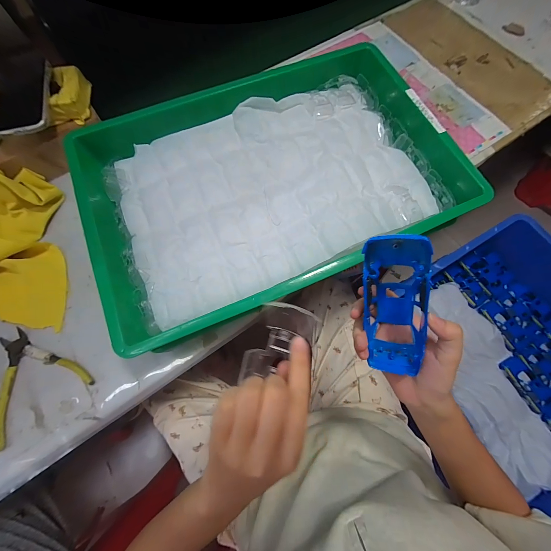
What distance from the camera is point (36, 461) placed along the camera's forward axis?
0.326 metres

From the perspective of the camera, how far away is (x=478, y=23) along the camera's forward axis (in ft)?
1.871

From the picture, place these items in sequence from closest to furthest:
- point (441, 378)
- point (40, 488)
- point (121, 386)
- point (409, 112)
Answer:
point (441, 378) < point (121, 386) < point (409, 112) < point (40, 488)

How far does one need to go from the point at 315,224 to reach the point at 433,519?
337 millimetres

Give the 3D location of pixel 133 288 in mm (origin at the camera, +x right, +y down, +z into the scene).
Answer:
(-202, 18, 354)

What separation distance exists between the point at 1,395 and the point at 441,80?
941 mm

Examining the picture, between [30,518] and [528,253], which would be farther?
[528,253]

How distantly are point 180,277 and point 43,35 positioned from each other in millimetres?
619

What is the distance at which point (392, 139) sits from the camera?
1.472 ft

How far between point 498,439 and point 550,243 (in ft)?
1.611

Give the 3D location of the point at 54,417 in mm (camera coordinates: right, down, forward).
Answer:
(-304, 194, 344)

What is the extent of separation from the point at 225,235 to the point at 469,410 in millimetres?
710

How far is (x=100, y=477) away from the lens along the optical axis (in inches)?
36.10

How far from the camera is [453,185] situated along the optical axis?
15.61 inches

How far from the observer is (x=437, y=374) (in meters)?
0.216

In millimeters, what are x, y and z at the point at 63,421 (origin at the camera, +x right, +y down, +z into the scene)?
(-290, 199, 342)

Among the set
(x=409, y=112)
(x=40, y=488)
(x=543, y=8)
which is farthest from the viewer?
(x=543, y=8)

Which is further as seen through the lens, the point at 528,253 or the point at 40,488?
the point at 528,253

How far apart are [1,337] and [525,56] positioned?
114.2cm

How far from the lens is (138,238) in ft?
1.231

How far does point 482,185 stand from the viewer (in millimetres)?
347

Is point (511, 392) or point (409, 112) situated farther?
point (511, 392)

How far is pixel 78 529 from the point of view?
2.791 feet
